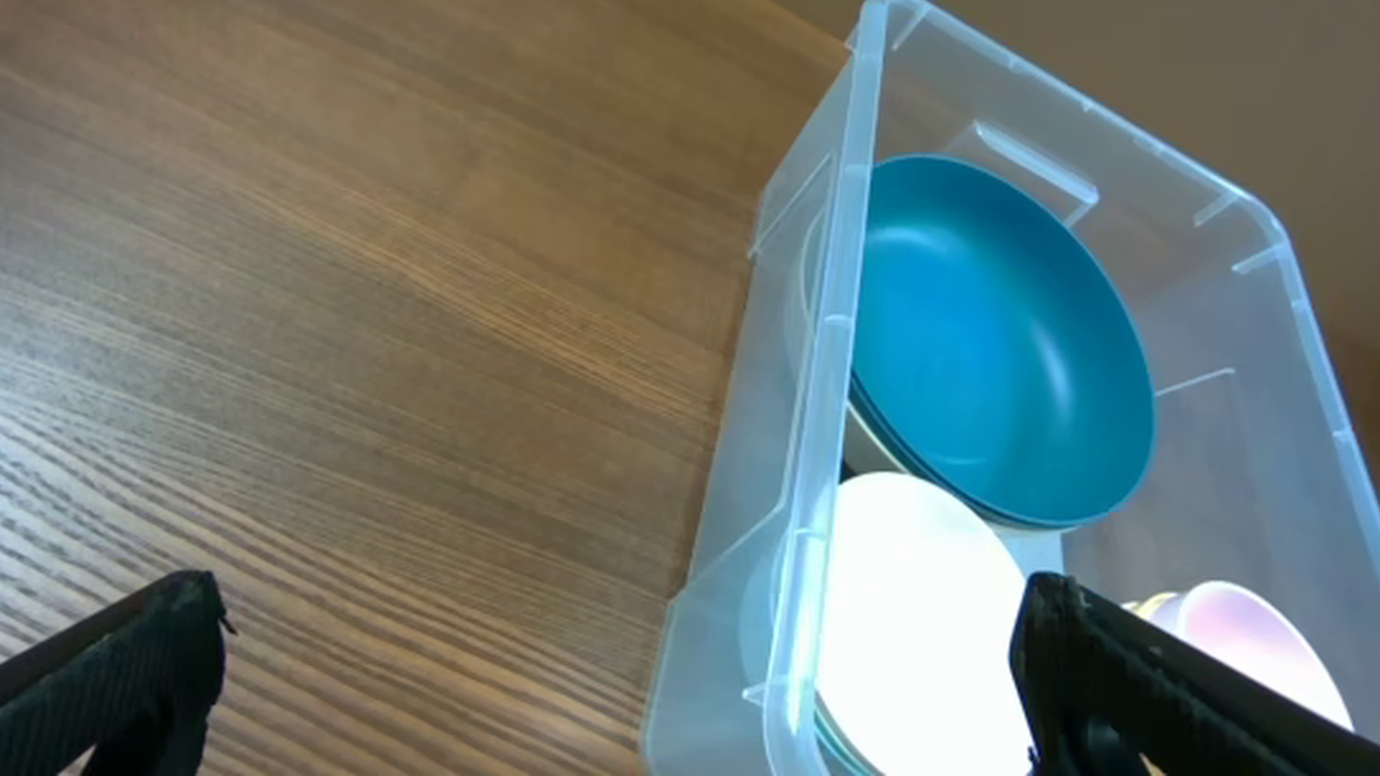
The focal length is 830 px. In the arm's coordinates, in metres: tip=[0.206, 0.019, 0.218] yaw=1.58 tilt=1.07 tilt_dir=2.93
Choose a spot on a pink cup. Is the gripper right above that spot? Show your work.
Pink cup: pixel (1216, 614)
Spot straight below the gripper: (360, 761)
Error right in the picture ≈ 0.279 m
Error up in the picture ≈ 0.049 m
Picture right, in the arm's axes = (cos(yaw), sin(yaw)) = (cos(1.58), sin(1.58)) = (-0.009, 1.000)
Picture up, in the arm's axes = (-sin(yaw), cos(yaw)) = (-1.000, -0.009)
Move = error right * picture right + error up * picture up = 0.279 * (-0.009, 1.000) + 0.049 * (-1.000, -0.009) = (-0.052, 0.279) m
Target = tip + move = (0.206, 0.019) + (-0.052, 0.279) = (0.154, 0.298) m
Length of the move = sqrt((-0.052)^2 + 0.279^2) = 0.284 m
Lined up (within 0.02 m)? 0.284 >= 0.02, so no
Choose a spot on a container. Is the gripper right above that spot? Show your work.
Container: pixel (1256, 513)
Spot straight below the gripper: (360, 761)
Error right in the picture ≈ 0.388 m
Error up in the picture ≈ 0.114 m
Picture right, in the arm's axes = (cos(yaw), sin(yaw)) = (cos(1.58), sin(1.58)) = (-0.009, 1.000)
Picture up, in the arm's axes = (-sin(yaw), cos(yaw)) = (-1.000, -0.009)
Move = error right * picture right + error up * picture up = 0.388 * (-0.009, 1.000) + 0.114 * (-1.000, -0.009) = (-0.117, 0.387) m
Target = tip + move = (0.206, 0.019) + (-0.117, 0.387) = (0.089, 0.406) m
Length of the move = sqrt((-0.117)^2 + 0.387^2) = 0.404 m
Lined up (within 0.02 m)? 0.404 >= 0.02, so no
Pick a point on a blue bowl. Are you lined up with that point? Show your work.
Blue bowl: pixel (1003, 381)
Spot straight below the gripper: (360, 761)
Error right in the picture ≈ 0.310 m
Error up in the picture ≈ 0.198 m
Picture right, in the arm's axes = (cos(yaw), sin(yaw)) = (cos(1.58), sin(1.58)) = (-0.009, 1.000)
Picture up, in the arm's axes = (-sin(yaw), cos(yaw)) = (-1.000, -0.009)
Move = error right * picture right + error up * picture up = 0.310 * (-0.009, 1.000) + 0.198 * (-1.000, -0.009) = (-0.201, 0.308) m
Target = tip + move = (0.206, 0.019) + (-0.201, 0.308) = (0.005, 0.327) m
Length of the move = sqrt((-0.201)^2 + 0.308^2) = 0.368 m
Lined up (within 0.02 m)? 0.368 >= 0.02, so no
